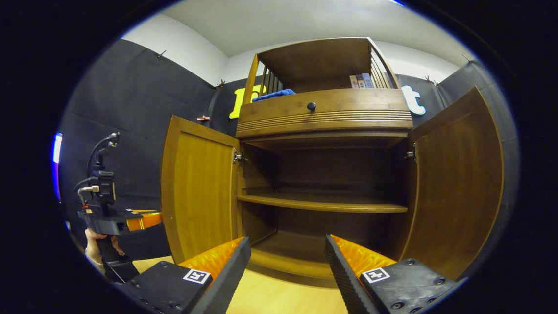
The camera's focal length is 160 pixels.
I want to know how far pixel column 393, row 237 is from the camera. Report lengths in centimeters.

34.3 cm

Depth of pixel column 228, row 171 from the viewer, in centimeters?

48.6 cm

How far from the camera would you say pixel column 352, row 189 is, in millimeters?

680 mm

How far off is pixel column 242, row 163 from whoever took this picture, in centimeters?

55.6 cm

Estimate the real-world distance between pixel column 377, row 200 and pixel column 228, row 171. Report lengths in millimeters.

526 mm

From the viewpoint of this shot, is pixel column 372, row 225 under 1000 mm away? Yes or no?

Yes

